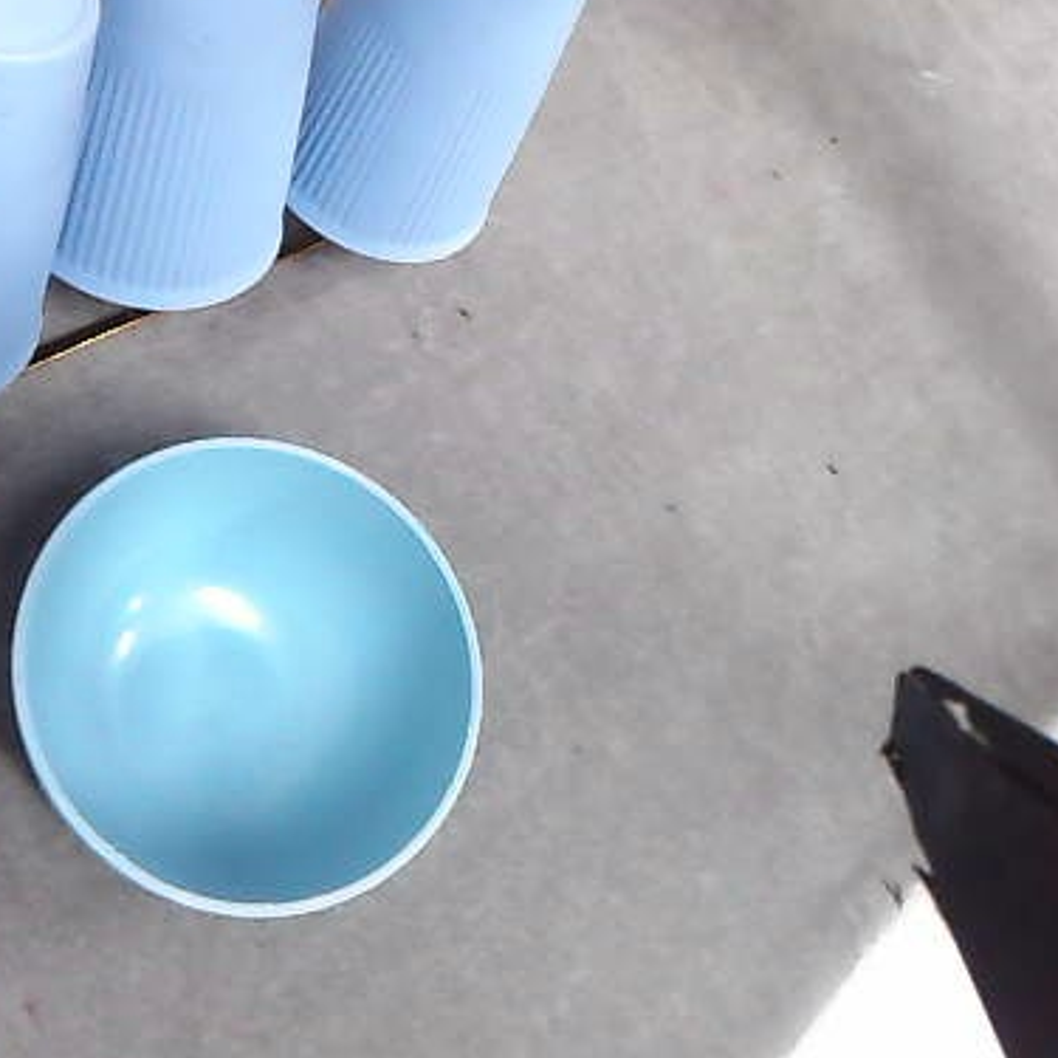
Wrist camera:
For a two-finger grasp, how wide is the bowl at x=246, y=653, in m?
0.119

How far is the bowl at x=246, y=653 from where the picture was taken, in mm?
369

